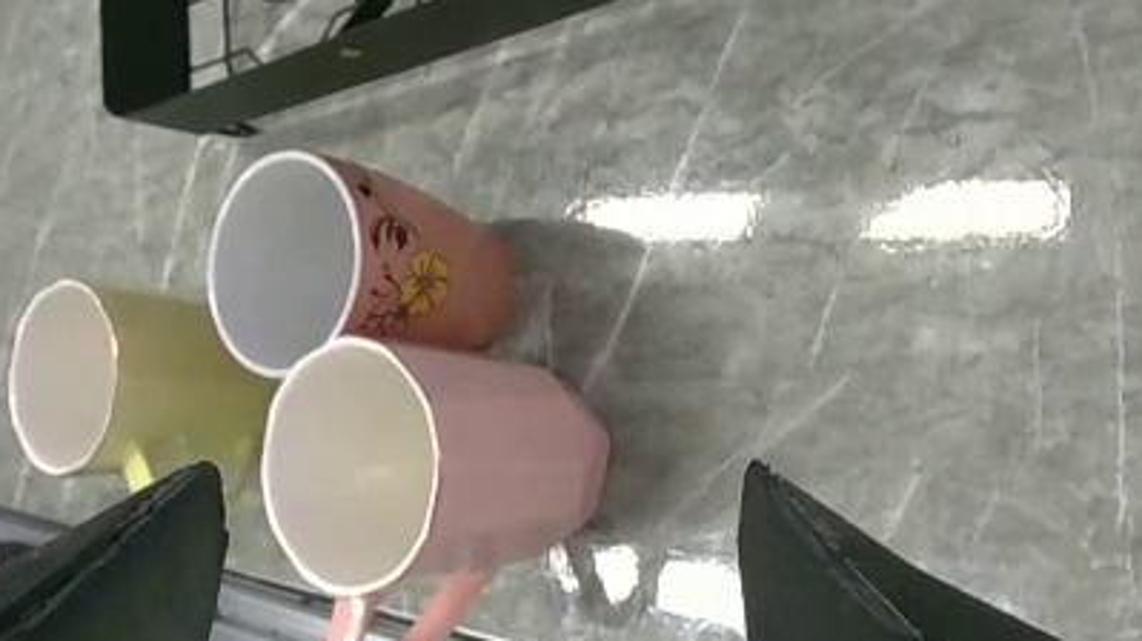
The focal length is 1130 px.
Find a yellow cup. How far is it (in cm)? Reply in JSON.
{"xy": [127, 384], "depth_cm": 44.8}
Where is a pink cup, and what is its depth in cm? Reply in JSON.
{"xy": [508, 476], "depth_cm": 36.2}
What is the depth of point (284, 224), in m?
0.429
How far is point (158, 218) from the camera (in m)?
0.622
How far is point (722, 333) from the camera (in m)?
0.405
